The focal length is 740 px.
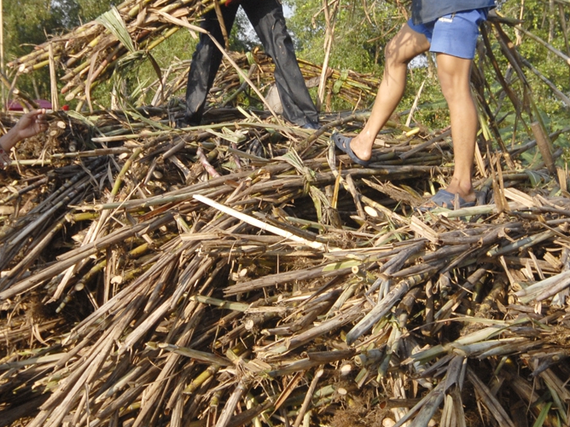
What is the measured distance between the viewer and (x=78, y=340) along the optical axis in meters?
3.16

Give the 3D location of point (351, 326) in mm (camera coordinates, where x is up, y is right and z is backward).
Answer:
(-372, 221, -2519)

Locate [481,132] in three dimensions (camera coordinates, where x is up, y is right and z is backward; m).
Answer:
(0.41, 0.97, -3.66)

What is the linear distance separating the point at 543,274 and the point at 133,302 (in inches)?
59.6

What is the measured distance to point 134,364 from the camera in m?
2.88

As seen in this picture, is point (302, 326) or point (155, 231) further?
point (155, 231)

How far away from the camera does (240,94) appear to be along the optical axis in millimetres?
5340

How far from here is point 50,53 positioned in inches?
161

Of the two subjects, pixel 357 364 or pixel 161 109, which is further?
pixel 161 109

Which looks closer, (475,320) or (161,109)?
(475,320)

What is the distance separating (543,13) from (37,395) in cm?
404

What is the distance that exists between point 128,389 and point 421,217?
50.3 inches

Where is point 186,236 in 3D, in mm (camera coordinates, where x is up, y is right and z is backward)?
(-85, -390, -2924)

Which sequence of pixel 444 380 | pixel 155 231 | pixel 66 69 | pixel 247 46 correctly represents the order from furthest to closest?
pixel 247 46 > pixel 66 69 > pixel 155 231 > pixel 444 380

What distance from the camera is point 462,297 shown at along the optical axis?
2.56 m

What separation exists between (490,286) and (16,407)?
209 cm

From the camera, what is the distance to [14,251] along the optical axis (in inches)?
139

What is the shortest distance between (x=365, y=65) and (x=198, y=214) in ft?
14.9

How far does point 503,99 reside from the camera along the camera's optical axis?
4051mm

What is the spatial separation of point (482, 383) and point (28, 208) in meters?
2.49

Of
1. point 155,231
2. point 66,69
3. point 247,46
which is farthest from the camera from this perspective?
point 247,46

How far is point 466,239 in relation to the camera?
8.22 feet

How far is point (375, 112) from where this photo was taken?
3.40 metres
